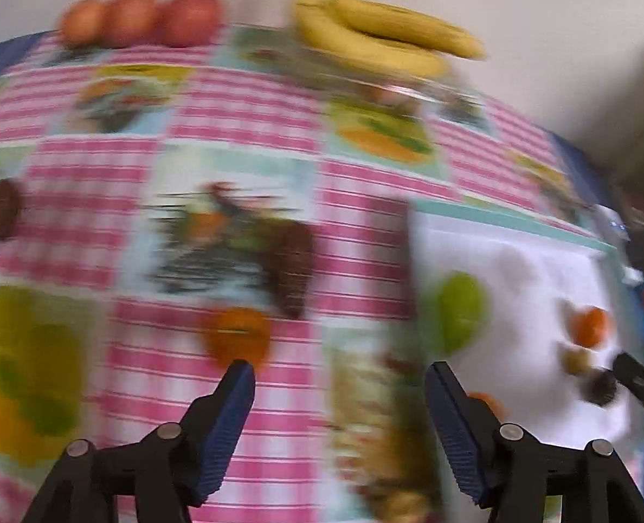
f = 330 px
1. Along the optical axis, what's the offset from the point at <362, 511> to the point at <294, 159>?
Options: 0.097 m | 0.046 m
0.097 m
2. In three-dimensional space, how far apart are the point at <362, 511> and the point at <464, 117>?
Options: 0.420 m | 0.128 m | 0.232 m | 0.759 m
0.420 m
3. distance from camera to the point at <464, 117>?
Options: 0.365 m | 0.561 m
0.365 m
4. depth of the point at <277, 63>
Options: 0.315 m | 0.688 m
0.315 m
5. From where the camera stands, is the point at <377, 284> or the point at <451, 111> closer?
Options: the point at <451, 111> | the point at <377, 284>
the point at <377, 284>
